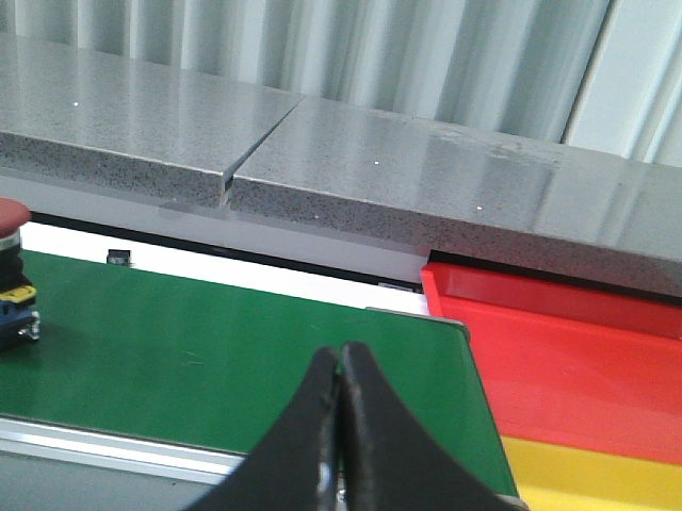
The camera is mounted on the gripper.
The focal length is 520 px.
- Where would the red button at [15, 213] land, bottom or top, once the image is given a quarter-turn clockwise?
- Top
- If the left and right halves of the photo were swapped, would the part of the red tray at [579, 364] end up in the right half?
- No
